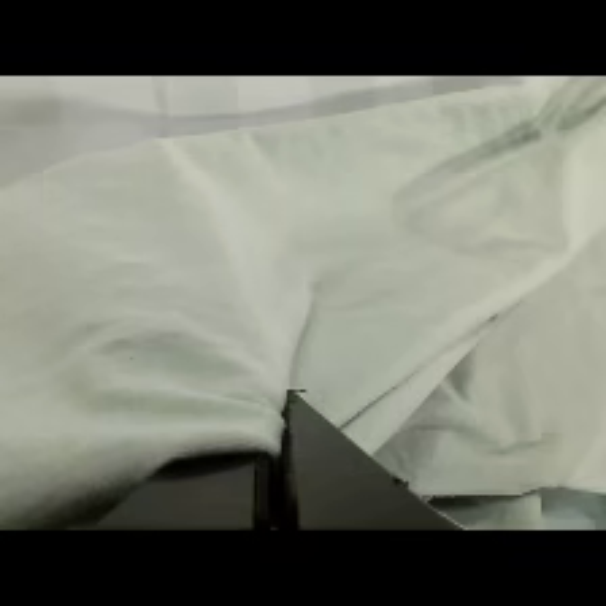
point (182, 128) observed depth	0.27 metres
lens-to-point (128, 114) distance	0.26 metres
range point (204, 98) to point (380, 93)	0.10 metres
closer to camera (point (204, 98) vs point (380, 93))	point (204, 98)
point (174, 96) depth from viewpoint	0.27 metres
